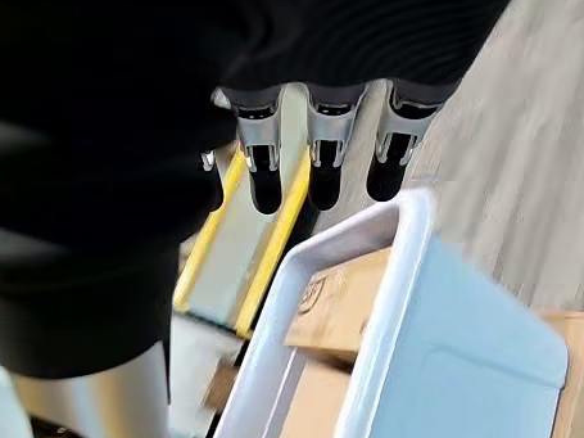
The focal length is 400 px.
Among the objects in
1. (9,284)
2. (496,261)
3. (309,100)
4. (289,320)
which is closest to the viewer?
(9,284)

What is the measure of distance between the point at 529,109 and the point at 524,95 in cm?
5.5

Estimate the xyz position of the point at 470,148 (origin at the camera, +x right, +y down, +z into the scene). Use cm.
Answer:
(45.5, -17.6, 105.3)

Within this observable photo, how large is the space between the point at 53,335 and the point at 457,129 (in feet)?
4.006

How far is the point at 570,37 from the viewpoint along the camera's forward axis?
922 mm

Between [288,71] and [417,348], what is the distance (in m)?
0.240

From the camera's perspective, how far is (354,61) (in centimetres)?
8.0

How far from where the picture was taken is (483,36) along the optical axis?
84mm

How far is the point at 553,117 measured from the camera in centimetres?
85.4

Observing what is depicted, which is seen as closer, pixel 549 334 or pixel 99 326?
pixel 99 326

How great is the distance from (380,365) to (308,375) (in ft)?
1.082

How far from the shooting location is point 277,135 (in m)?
0.154

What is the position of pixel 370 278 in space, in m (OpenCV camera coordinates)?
(0.083, 0.063, 0.421)

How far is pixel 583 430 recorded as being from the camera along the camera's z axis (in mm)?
339

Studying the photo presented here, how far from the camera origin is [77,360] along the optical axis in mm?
70

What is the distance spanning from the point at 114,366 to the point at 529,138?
0.998 metres

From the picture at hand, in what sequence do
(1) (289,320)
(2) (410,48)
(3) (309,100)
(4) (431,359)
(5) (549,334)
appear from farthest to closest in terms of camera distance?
(1) (289,320)
(5) (549,334)
(4) (431,359)
(3) (309,100)
(2) (410,48)

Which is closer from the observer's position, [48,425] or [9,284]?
[9,284]

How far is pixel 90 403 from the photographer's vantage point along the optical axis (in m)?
0.077

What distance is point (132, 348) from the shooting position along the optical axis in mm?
75

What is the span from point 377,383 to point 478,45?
0.723 feet

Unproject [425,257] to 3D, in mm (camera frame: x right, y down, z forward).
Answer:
(94, 28, 283)

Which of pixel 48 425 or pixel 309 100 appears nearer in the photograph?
pixel 48 425
